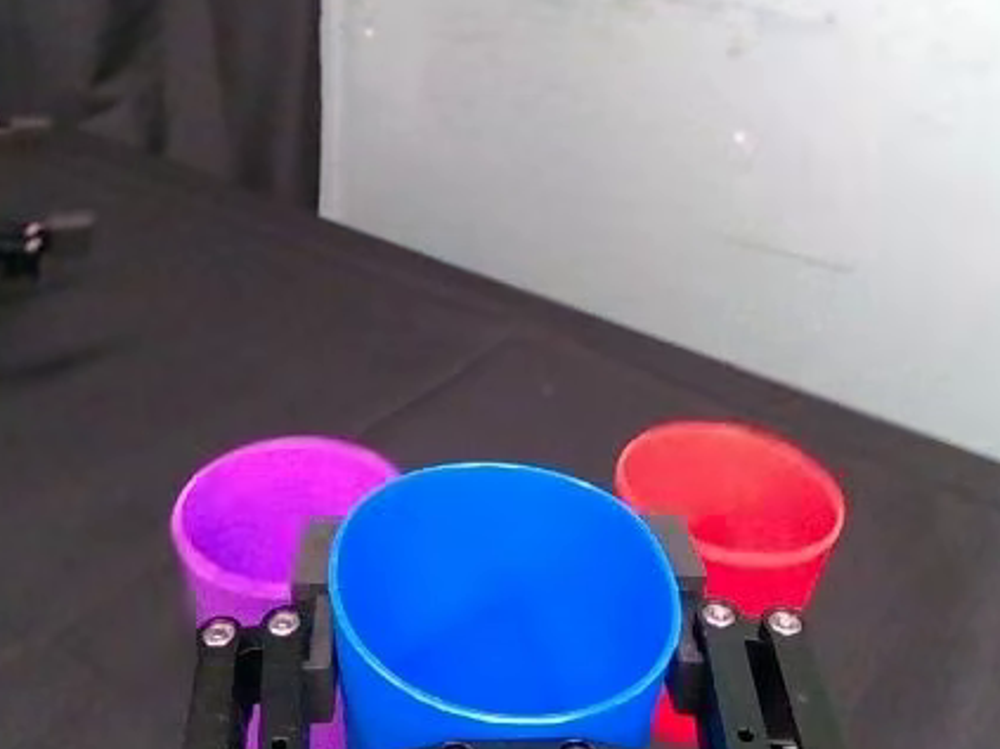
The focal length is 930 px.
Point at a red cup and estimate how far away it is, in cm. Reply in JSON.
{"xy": [762, 509], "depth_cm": 29.5}
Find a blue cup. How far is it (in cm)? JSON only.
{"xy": [504, 598], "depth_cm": 18.4}
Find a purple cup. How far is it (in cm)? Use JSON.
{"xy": [242, 511], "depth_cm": 27.8}
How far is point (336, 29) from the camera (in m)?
0.989
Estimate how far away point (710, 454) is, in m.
0.298
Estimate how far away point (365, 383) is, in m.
0.468
